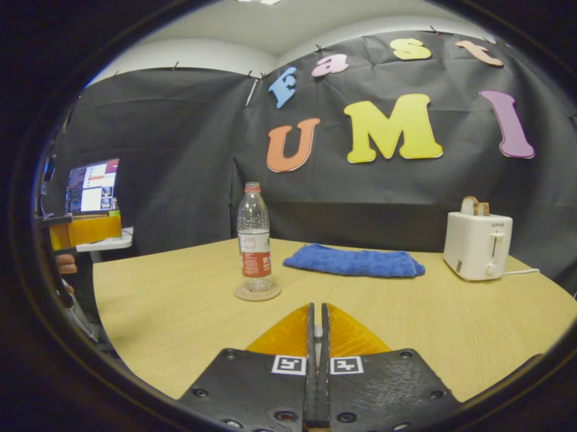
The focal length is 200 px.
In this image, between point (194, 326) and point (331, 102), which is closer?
point (194, 326)

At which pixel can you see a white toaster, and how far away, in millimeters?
[477,246], 236 millimeters

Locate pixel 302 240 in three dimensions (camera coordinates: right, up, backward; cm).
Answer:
(5.8, -11.9, -79.9)

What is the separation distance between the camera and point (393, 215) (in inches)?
21.73

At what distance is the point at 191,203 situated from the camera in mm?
1015

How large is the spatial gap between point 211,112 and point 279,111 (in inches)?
19.94

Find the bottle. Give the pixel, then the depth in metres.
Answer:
[253,240], 0.334 metres

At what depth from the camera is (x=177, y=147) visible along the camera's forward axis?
3.295ft

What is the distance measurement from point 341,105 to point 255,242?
29.10 inches

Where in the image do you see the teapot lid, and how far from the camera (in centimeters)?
(317,329), 9.7 centimeters

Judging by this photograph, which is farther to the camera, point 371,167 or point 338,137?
point 338,137

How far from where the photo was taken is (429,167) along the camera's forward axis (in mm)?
460

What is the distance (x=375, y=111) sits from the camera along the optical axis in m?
0.57

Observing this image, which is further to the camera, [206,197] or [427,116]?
[206,197]

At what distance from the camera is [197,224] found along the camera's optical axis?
102.4 cm

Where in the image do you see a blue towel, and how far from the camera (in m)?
(355, 262), 0.442 m

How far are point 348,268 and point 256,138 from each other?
942mm

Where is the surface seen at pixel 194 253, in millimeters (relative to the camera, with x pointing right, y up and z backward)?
(-349, -149, -628)

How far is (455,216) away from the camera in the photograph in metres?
0.35

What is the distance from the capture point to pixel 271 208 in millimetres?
901

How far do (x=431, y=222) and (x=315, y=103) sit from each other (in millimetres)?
782
